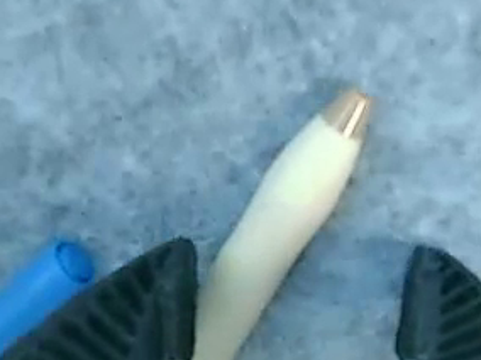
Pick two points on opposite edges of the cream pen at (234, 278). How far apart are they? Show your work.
Actual size ≈ 1.1 cm
Opposite edges: (213, 264), (269, 301)
Size in the image = √((269 - 213)² + (301 - 264)²) = 67 px
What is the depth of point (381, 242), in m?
0.121
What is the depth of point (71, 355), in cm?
9.5
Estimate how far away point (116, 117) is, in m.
0.118
